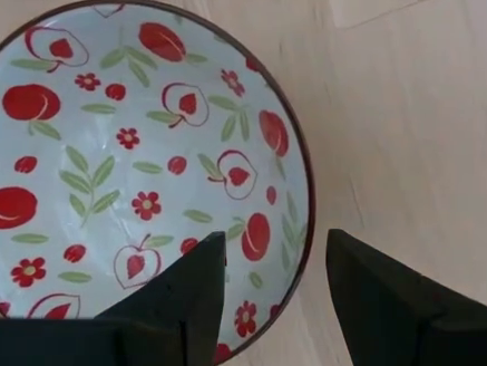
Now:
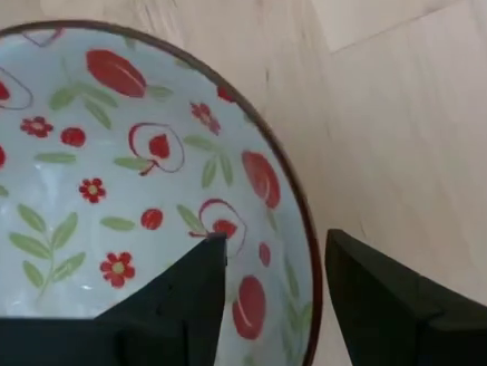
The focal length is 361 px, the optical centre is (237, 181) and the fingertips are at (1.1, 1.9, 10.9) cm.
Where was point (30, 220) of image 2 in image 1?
[76, 160]
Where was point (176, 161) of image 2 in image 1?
[201, 117]
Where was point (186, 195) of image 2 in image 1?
[207, 146]
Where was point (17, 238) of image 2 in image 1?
[65, 175]
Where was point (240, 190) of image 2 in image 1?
[254, 143]
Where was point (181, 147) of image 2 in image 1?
[206, 105]
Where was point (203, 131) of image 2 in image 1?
[228, 93]
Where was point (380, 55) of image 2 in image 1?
[379, 34]
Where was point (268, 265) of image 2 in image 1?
[273, 204]
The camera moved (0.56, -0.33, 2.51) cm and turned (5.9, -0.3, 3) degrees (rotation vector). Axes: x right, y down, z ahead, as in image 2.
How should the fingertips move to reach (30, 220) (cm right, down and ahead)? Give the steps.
Match in image 1: (76, 160)
Lens distortion: small
With the camera's turn undone = (76, 160) rotated by (-5.9, 0.3, -3) degrees = (78, 206)
Parallax in x = 78 - 30 = 48 px
Pixels from centre = 78 - 237 = -159 px
Depth = (focal length · move right - pixels from centre · move ahead) / parallax = (361 · 0.56 - (-159) · 2.51) / 48 = (202.16 - (-399.09)) / 48 = 601.25 / 48 = 12.5 cm
Right of the camera = (x - centre x) · depth / focal length = (30 - 237) · 12.5 / 361 = -7.2 cm
Down from the camera = (y - centre y) · depth / focal length = (220 - 181) · 12.5 / 361 = 1.4 cm
From the fingertips = (right, down, depth) - fingertips = (-7.2, 1.4, 12.5) - (1.1, 1.9, 10.9) = (-8.3, -0.5, 1.6) cm
Between the fingers? no
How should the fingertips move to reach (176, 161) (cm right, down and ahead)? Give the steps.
Match in image 1: (201, 117)
Lens distortion: small
With the camera's turn undone = (201, 117) rotated by (-5.9, 0.3, -3) degrees = (201, 157)
Parallax in x = 201 - 176 = 25 px
Pixels from centre = 201 - 237 = -36 px
Depth = (focal length · move right - pixels from centre · move ahead) / parallax = (361 · 0.56 - (-36) · 2.51) / 25 = (202.16 - (-90.36)) / 25 = 292.52 / 25 = 11.7 cm
Right of the camera = (x - centre x) · depth / focal length = (176 - 237) · 11.7 / 361 = -2.0 cm
Down from the camera = (y - centre y) · depth / focal length = (161 - 181) · 11.7 / 361 = -0.6 cm
From the fingertips = (right, down, depth) - fingertips = (-2.0, -0.6, 11.7) - (1.1, 1.9, 10.9) = (-3.1, -2.5, 0.8) cm
Between the fingers? no
